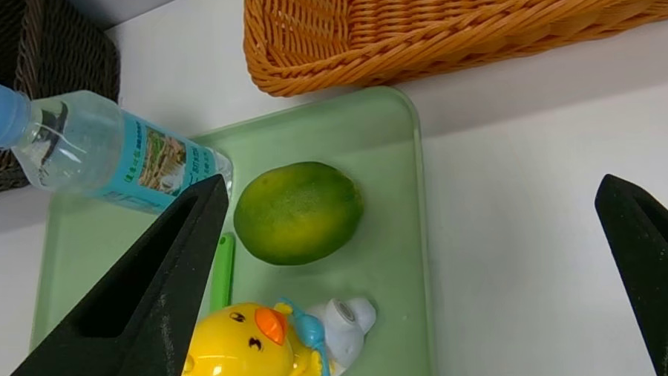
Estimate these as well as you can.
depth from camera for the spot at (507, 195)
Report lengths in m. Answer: 0.299 m
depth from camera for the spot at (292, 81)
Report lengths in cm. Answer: 28.7 cm
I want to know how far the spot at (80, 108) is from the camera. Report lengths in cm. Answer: 29.3 cm
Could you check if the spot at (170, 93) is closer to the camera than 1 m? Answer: yes
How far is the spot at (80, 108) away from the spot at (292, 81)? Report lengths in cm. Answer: 12.4 cm
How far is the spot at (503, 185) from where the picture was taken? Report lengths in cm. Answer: 30.2 cm
